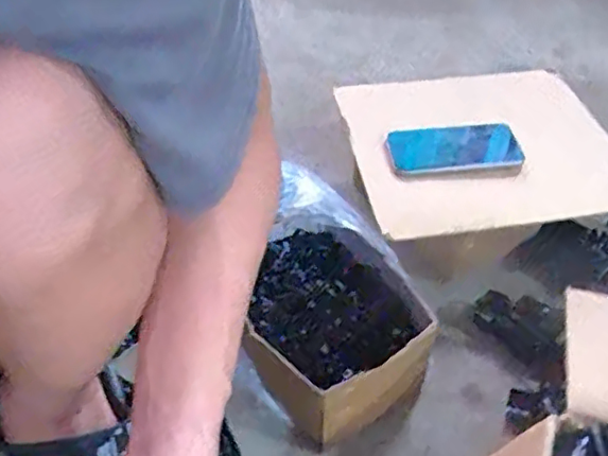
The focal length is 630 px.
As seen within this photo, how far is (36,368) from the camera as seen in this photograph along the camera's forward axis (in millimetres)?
377

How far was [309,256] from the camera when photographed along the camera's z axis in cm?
65.4

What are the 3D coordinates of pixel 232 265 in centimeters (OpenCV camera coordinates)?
(-4.6, 2.5, 40.8)

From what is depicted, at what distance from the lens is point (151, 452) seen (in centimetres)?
35.9

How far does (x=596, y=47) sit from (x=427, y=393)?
0.731 meters

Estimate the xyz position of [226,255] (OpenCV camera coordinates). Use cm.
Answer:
(-5.1, 1.8, 40.8)

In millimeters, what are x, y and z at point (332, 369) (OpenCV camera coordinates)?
(27, 134, 591)

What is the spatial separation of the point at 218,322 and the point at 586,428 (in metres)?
0.276

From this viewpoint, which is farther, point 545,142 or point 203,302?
point 545,142

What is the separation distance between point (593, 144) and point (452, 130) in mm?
161

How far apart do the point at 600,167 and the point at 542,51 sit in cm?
48.9

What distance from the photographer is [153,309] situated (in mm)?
389

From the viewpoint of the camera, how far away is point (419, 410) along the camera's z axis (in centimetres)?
60.2

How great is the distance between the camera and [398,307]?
604 mm

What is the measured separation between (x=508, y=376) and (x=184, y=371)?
14.86 inches

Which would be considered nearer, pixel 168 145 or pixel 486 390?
pixel 168 145

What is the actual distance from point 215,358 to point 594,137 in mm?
564

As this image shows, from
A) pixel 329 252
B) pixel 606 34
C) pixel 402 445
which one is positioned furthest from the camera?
pixel 606 34

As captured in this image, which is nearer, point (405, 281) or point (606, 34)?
point (405, 281)

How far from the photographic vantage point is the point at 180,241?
0.400 m

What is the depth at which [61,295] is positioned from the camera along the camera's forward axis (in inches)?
11.31

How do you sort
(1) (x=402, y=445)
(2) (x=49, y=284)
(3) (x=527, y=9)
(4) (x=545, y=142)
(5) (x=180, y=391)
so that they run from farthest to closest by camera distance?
(3) (x=527, y=9), (4) (x=545, y=142), (1) (x=402, y=445), (5) (x=180, y=391), (2) (x=49, y=284)

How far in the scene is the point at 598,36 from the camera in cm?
107.1
